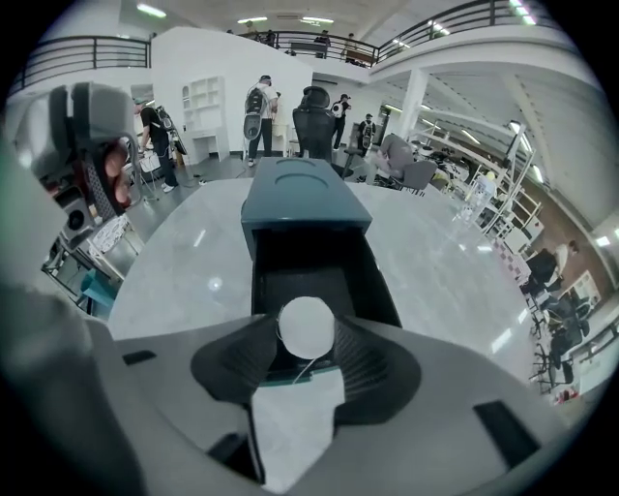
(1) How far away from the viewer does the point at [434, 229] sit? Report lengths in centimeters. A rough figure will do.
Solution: 38 cm from the camera.
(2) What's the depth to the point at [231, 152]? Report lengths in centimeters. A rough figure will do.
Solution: Close to 296 cm.
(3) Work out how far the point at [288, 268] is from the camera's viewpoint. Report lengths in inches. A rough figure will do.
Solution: I'd say 9 in.
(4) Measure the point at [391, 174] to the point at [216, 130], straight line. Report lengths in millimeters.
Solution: 3492 mm or so.
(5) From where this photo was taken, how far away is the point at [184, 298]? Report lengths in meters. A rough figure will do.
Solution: Maybe 0.17 m.
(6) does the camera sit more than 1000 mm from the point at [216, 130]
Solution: yep
